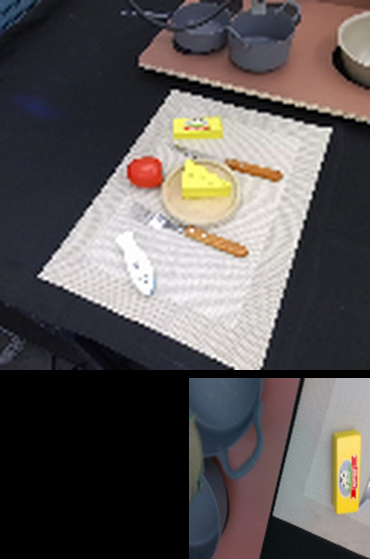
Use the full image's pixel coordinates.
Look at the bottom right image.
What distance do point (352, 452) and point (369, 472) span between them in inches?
2.03

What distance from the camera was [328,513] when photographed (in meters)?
0.314

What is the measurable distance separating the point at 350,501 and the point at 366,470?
0.048 metres

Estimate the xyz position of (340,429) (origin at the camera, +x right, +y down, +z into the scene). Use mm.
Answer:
(102, -50, 286)

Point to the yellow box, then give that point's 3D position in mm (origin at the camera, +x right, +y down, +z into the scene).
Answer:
(349, 472), at (115, 2, 284)

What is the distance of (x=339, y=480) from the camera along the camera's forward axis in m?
0.286

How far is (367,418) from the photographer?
28.5 cm

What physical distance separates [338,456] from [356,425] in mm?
52

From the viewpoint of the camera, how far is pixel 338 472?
0.282 metres

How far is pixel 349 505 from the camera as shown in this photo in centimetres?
29.7

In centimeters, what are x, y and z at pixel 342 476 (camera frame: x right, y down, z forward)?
(10.4, 0.7, 28.4)

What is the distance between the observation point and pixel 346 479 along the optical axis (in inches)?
11.26

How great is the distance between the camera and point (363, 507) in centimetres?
30.9

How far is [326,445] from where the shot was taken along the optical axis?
11.40 inches

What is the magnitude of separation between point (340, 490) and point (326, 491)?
0.025m
